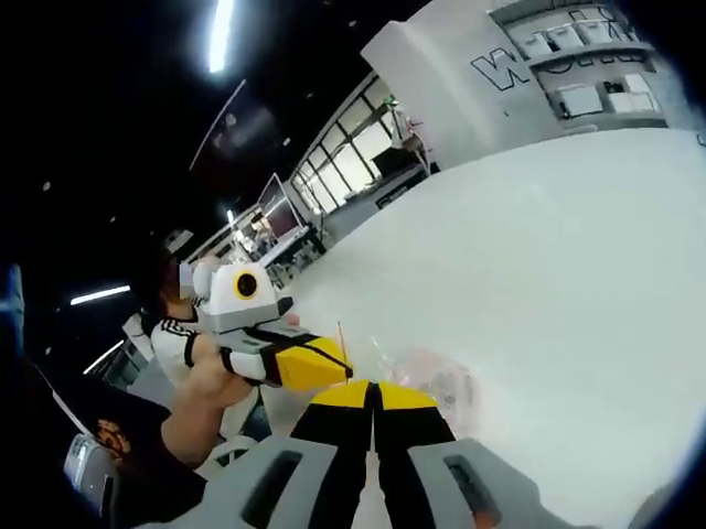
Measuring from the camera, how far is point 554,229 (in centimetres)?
23.7

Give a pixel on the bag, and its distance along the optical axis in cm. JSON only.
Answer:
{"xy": [436, 375], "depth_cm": 19.0}

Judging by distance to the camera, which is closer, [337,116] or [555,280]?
[555,280]

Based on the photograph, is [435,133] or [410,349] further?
[435,133]

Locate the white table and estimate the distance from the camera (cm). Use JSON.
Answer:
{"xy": [552, 254], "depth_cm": 21.0}

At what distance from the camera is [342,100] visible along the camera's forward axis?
3377 mm

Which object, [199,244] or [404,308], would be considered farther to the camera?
[199,244]

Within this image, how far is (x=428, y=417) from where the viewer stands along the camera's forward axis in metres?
0.07

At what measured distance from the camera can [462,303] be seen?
0.25 meters

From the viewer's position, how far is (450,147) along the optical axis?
2.32m

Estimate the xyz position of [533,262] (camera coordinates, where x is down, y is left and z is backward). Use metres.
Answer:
(-0.014, -0.198, -0.224)

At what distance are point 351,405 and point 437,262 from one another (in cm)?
31.3

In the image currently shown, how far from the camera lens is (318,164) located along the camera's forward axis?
16.648 ft

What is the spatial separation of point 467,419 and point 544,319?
111 mm

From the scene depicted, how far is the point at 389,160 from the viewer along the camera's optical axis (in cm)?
339.7

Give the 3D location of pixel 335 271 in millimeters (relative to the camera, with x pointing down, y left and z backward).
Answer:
(-9, 86, -653)

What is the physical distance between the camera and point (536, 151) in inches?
22.03

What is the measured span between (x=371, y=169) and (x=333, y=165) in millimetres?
1072

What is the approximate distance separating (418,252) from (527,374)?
1.077ft
